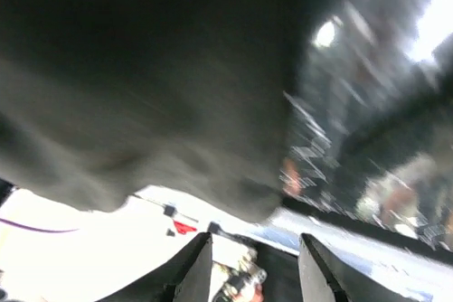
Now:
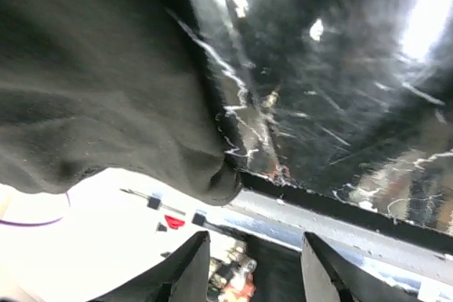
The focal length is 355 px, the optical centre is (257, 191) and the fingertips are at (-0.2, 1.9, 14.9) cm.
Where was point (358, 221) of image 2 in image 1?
[369, 235]
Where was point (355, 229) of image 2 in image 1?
[365, 241]
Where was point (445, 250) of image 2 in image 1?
out of view
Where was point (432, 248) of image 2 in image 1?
[441, 261]
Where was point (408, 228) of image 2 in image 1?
[417, 242]
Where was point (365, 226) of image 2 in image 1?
[376, 240]
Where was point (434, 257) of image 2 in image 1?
[443, 269]
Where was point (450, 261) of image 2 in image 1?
out of view
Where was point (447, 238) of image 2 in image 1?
out of view
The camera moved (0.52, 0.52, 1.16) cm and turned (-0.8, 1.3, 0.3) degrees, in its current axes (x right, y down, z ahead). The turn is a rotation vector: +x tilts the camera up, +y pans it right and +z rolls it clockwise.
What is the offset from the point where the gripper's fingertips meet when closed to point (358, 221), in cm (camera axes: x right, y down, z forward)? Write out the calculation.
Match in image 1: (369, 235)
Lens distortion: small
Corrected for the turn = (369, 235) rotated by (0.8, -1.3, -0.3) degrees = (360, 229)
Parallax in y = 229 − 221 = 8 px, too small to triangulate
Depth by eye ≈ 17.5 cm
Right of the camera = (x − centre x) × depth / focal length = (358 − 257) × 17.5 / 355 = 5.0 cm
Down from the camera = (y − centre y) × depth / focal length = (221 − 191) × 17.5 / 355 = 1.5 cm
From the fingertips = (right, down, depth) − fingertips = (5.0, 1.5, 17.5) − (-0.2, 1.9, 14.9) = (5.2, -0.4, 2.6) cm
Is that point where the fingertips would close? no
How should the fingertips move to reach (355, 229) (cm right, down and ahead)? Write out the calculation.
Match in image 1: (365, 241)
Lens distortion: small
Corrected for the turn = (365, 241) rotated by (0.8, -1.3, -0.3) degrees = (356, 235)
Parallax in y = 235 − 229 = 6 px, too small to triangulate
Depth by eye ≈ 18.5 cm
Right of the camera = (x − centre x) × depth / focal length = (355 − 257) × 18.5 / 355 = 5.1 cm
Down from the camera = (y − centre y) × depth / focal length = (229 − 191) × 18.5 / 355 = 2.0 cm
From the fingertips = (right, down, depth) − fingertips = (5.1, 2.0, 18.5) − (-0.2, 1.9, 14.9) = (5.3, 0.1, 3.6) cm
Is that point where the fingertips would close? no
